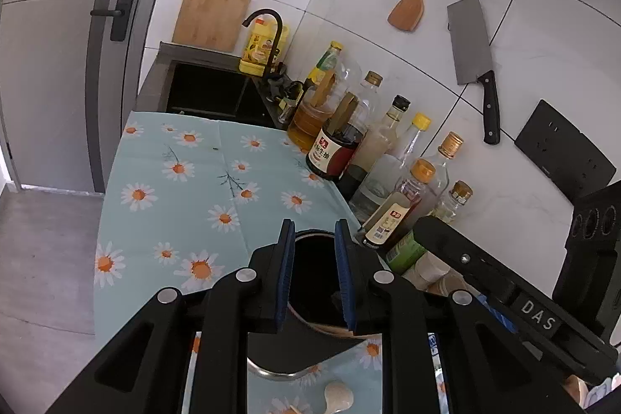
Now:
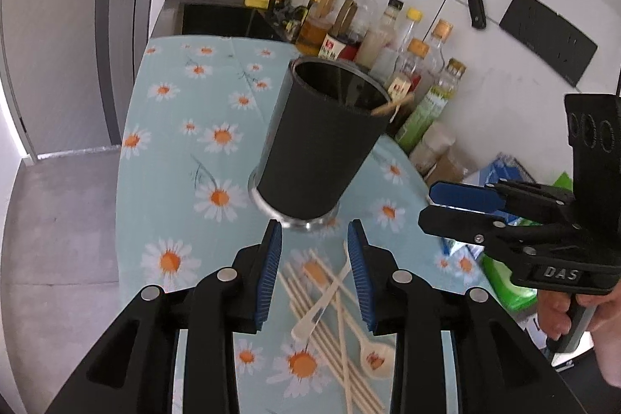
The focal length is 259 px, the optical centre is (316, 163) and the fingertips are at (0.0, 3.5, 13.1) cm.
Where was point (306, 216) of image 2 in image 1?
[287, 371]
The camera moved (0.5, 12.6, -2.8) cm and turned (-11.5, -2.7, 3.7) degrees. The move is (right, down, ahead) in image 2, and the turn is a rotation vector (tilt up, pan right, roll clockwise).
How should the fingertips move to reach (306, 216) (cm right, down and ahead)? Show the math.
In image 1: (287, 371)
Lens distortion: too large to triangulate
Depth ≈ 29.1 cm
Right of the camera = (x - centre x) · depth / focal length = (306 - 316) · 29.1 / 259 = -1.1 cm
Down from the camera = (y - centre y) · depth / focal length = (216 - 163) · 29.1 / 259 = 6.0 cm
From the fingertips = (right, down, depth) - fingertips = (-1.1, 6.0, 29.1) - (0.0, 3.5, 13.1) = (-1.1, 2.5, 16.0) cm
Would closing now pinch that exact spot? no
